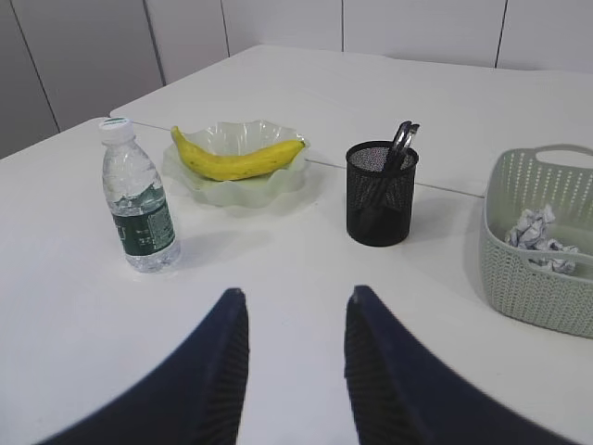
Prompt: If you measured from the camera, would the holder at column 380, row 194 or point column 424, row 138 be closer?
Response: The holder at column 380, row 194.

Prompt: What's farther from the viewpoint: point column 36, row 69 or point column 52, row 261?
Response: Point column 36, row 69.

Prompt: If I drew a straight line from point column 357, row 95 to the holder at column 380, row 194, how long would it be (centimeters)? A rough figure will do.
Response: 53 cm.

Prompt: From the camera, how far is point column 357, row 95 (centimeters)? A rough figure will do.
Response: 99 cm.

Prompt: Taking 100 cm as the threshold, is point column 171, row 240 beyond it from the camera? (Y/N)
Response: N.

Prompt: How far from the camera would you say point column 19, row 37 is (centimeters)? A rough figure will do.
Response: 131 cm.

